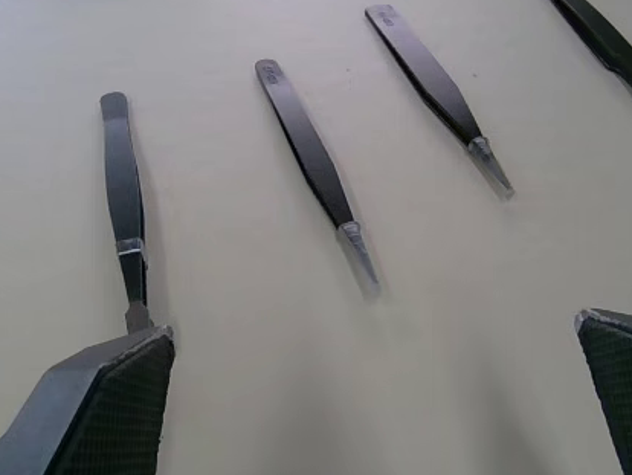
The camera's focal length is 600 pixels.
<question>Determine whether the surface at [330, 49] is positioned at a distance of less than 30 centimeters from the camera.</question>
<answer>Yes</answer>
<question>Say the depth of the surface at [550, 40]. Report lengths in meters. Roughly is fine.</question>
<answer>Looks like 0.24 meters.</answer>
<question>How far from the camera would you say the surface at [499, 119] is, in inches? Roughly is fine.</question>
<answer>8 inches from the camera.</answer>
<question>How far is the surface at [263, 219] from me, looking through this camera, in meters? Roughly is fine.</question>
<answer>It's about 0.17 meters away.</answer>
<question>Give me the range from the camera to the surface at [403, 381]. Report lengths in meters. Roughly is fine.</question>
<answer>Maybe 0.14 meters.</answer>
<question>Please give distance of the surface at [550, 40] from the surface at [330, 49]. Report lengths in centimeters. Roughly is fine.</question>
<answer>9 centimeters or so.</answer>
